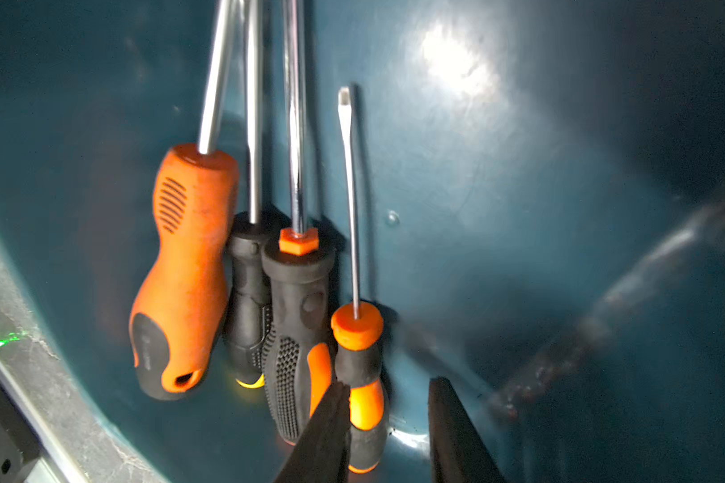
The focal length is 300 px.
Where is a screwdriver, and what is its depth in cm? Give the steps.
Position in the image: (179, 304)
Edge pixels: (161, 399), (233, 17)
Span in pixels = √((233 - 161)² + (399 - 17)²) = 389 px
True span ≈ 12.4 cm
Depth = focal length × true span / span in pixels = 300 × 12.4 / 389 = 9.6 cm
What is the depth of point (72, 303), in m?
0.093
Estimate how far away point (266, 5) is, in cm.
7.8
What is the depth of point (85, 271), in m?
0.091
